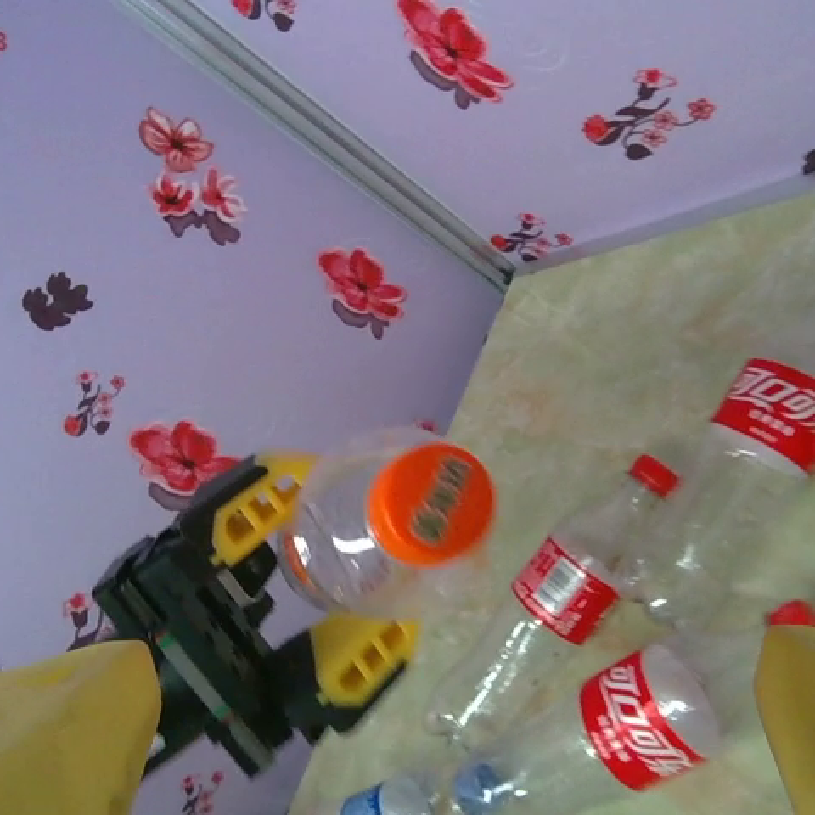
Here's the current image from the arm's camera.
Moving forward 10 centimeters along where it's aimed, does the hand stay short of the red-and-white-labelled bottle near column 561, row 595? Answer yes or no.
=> Yes
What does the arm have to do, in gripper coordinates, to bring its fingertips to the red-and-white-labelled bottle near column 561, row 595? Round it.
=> Shift 7 centimeters to the right, 21 centimeters down and 26 centimeters forward.
